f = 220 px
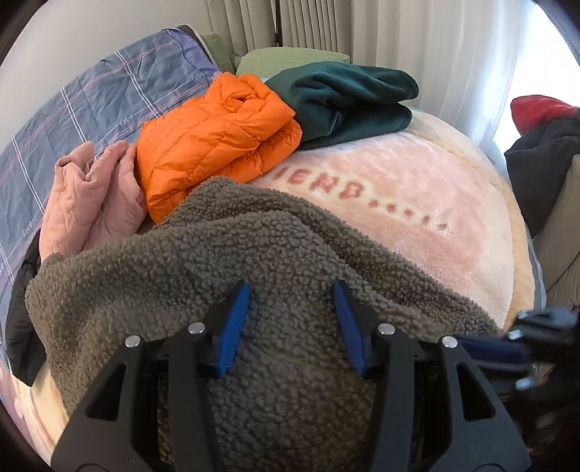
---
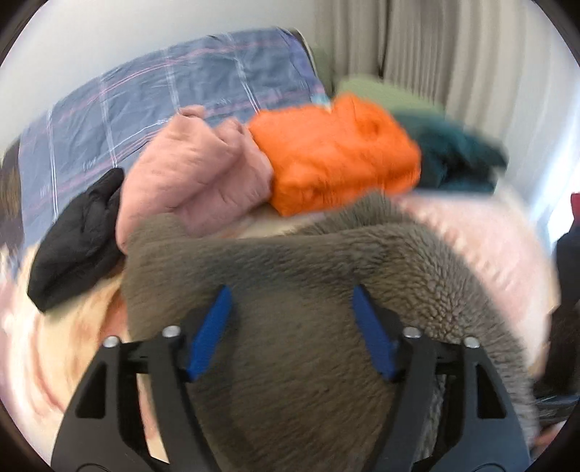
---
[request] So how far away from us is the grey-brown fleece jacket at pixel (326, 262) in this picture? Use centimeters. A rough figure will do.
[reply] ~13 centimetres
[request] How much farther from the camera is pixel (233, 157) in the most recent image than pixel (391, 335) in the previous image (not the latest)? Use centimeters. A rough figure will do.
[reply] 18 centimetres
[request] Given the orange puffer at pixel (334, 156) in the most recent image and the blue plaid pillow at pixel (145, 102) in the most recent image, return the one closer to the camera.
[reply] The orange puffer
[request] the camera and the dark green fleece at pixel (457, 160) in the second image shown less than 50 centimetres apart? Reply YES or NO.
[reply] YES
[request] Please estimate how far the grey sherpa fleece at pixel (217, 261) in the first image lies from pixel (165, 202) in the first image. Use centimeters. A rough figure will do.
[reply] ~15 centimetres
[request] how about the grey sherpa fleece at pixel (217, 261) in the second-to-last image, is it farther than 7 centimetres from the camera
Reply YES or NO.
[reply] YES
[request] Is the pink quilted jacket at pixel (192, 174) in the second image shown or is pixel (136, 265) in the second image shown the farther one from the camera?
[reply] The pink quilted jacket at pixel (192, 174) in the second image shown
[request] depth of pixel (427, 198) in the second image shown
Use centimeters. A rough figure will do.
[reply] ~30 centimetres
